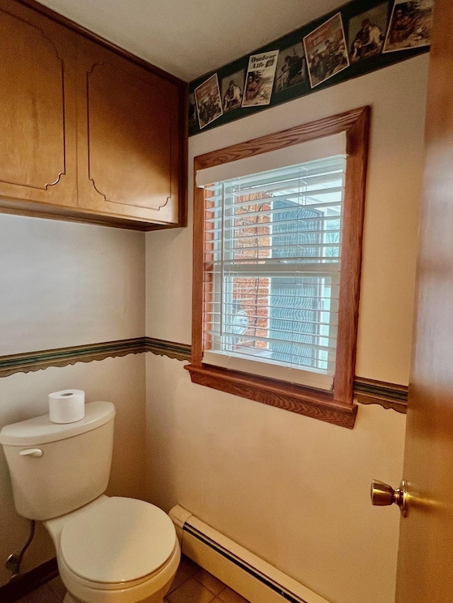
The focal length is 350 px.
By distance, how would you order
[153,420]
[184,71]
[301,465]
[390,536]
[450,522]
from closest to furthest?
[450,522], [390,536], [301,465], [184,71], [153,420]

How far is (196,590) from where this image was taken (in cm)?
152

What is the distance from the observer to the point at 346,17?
1127 mm

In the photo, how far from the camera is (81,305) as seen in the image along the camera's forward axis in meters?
1.65

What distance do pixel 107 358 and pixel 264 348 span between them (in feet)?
2.75

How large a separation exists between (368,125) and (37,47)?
111cm

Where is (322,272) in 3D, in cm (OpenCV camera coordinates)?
(34, -10, 124)

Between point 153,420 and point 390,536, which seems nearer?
point 390,536

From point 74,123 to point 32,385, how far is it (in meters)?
1.07

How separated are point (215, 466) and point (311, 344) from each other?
791 mm

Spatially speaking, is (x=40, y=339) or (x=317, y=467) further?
(x=40, y=339)

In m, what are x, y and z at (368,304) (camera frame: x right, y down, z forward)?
(0.47, 0.01, 1.14)

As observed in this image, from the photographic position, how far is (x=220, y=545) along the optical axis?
1511 mm

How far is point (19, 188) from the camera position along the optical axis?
1.14m

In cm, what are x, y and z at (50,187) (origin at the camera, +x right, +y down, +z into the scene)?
(-61, -40, 122)

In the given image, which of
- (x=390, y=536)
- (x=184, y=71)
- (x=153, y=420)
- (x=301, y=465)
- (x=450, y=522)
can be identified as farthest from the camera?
(x=153, y=420)

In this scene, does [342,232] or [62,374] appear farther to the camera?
[62,374]

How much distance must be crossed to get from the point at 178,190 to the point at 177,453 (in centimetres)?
133

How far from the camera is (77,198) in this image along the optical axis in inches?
50.7

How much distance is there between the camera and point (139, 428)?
191cm

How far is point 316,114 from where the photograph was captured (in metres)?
1.23

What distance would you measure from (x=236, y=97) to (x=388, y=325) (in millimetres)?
1086

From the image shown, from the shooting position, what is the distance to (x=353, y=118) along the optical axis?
1.13m
